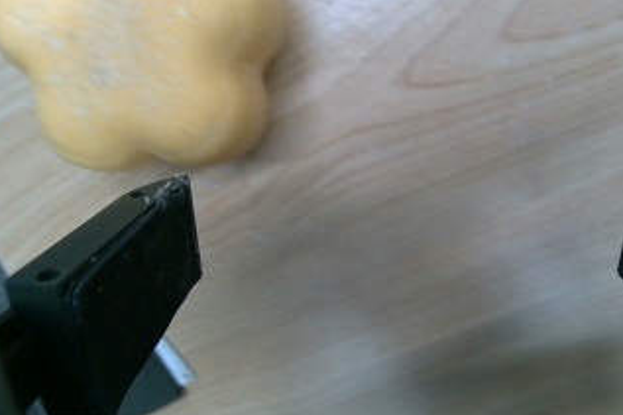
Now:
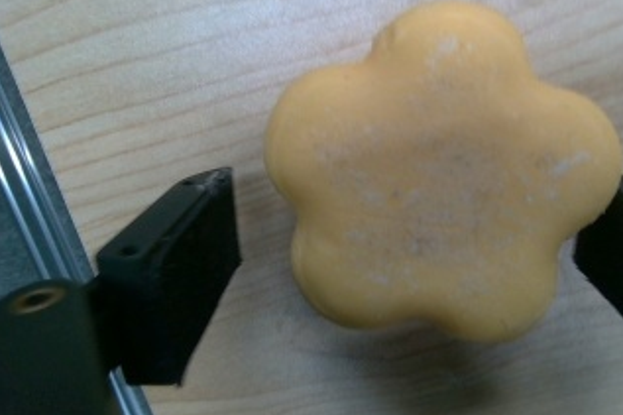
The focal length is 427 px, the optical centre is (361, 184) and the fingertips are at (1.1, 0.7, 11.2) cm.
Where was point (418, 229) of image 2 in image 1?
[94, 62]
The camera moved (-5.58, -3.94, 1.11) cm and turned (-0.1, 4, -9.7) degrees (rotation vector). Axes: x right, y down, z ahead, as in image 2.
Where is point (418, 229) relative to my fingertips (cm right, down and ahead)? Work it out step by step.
Match in image 1: (94, 62)
Lens distortion: small
With the camera's turn undone = (94, 62) rotated by (0.1, -4, 9.7) degrees = (77, 8)
Shift in x = 77 - 418 = -341 px
Pixels from centre = 77 - 361 = -284 px
Depth = (focal length · move right - pixels from centre · move ahead) / shift = (427 · (-5.58) - (-284) · 1.11) / (-341) = (-2382.66 - (-315.24)) / (-341) = -2067.42 / (-341) = 6.1 cm
Right of the camera = (x - centre x) · depth / focal length = (418 - 361) · 6.1 / 427 = 0.8 cm
Down from the camera = (y - centre y) · depth / focal length = (229 - 184) · 6.1 / 427 = 0.6 cm
From the fingertips = (right, down, depth) - fingertips = (0.8, 0.6, 6.1) - (1.1, 0.7, 11.2) = (-0.3, -0.1, -5.1) cm
Would the fingertips close on that exact spot? maybe
